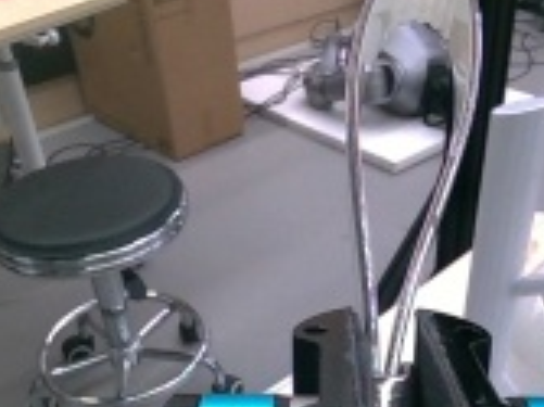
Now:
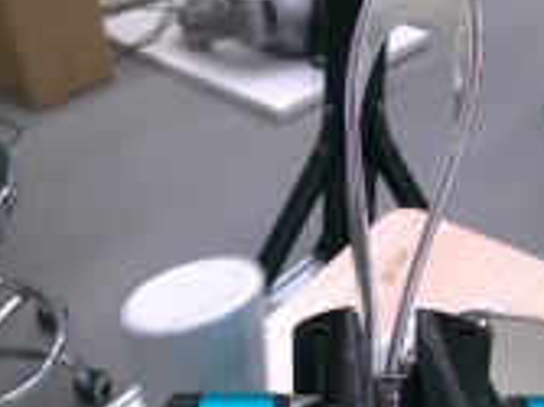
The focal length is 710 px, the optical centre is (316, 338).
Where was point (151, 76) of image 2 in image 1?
[277, 131]
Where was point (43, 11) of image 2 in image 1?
[191, 73]
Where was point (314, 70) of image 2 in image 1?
[426, 128]
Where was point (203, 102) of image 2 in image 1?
[324, 155]
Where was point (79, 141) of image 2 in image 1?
[214, 185]
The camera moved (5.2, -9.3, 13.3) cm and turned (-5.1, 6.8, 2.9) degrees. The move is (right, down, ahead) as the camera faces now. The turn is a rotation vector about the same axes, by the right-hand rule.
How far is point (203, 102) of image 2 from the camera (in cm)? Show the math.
In image 1: (324, 155)
Lens distortion: small
Corrected for the turn = (324, 155) rotated by (5.1, -6.8, -2.9) degrees = (227, 86)
Parallax in x = 227 - 203 = 24 px
Pixels from centre = 227 - 316 = -89 px
Depth = (focal length × move right - pixels from centre × move ahead) / parallax = (710 × 5.2 - (-89) × 13.3) / 24 = (3692 - (-1183.7)) / 24 = 4875.7 / 24 = 203.2 cm
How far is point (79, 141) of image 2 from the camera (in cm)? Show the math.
In image 1: (214, 185)
Lens distortion: small
Corrected for the turn = (214, 185) rotated by (5.1, -6.8, -2.9) degrees = (113, 120)
Parallax in x = 113 - 79 = 34 px
Pixels from centre = 113 - 316 = -203 px
Depth = (focal length × move right - pixels from centre × move ahead) / parallax = (710 × 5.2 - (-203) × 13.3) / 34 = (3692 - (-2699.9)) / 34 = 6391.9 / 34 = 188.0 cm
